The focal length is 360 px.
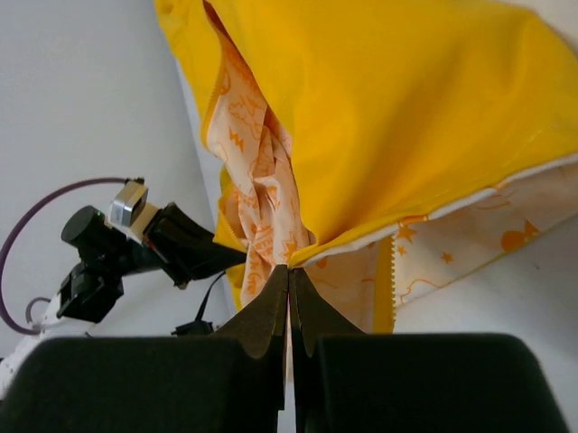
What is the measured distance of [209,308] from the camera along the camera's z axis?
1.085 m

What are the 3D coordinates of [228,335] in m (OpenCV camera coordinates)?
(-0.015, 0.025, 0.077)

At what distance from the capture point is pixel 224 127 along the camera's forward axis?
11.30 inches

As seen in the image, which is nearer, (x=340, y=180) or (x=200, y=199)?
(x=340, y=180)

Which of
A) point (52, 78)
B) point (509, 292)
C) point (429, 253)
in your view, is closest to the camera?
point (509, 292)

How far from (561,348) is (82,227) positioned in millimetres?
490

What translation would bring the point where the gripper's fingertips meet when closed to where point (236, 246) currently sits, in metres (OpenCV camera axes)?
(-0.075, 0.012, 0.319)

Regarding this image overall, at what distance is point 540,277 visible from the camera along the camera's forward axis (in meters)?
0.168

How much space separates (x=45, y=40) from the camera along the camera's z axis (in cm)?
80.2

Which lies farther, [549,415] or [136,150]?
[136,150]

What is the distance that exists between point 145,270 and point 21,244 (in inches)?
23.16

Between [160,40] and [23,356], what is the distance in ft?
2.504

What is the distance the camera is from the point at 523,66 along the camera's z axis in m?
0.145

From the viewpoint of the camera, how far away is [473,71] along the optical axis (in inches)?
6.06

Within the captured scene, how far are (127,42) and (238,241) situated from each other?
70.9 cm

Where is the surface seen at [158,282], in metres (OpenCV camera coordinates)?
(-0.391, 0.177, 1.011)

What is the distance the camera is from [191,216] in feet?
3.325

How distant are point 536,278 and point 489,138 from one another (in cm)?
7.4

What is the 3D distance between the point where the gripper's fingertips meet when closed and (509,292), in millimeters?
122

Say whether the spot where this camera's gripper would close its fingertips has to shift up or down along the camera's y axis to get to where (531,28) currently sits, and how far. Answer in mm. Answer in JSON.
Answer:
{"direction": "up", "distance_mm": 100}

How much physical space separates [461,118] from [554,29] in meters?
0.045

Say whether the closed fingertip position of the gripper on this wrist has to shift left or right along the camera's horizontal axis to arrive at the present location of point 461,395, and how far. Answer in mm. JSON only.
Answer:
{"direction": "right", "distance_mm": 17}

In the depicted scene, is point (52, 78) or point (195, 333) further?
point (52, 78)

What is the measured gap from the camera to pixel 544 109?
139mm

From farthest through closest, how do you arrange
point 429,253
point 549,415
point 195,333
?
point 195,333 > point 429,253 > point 549,415

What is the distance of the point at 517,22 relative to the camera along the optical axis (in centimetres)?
14.6

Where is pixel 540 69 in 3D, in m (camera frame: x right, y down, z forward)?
(0.098, -0.061, 0.141)
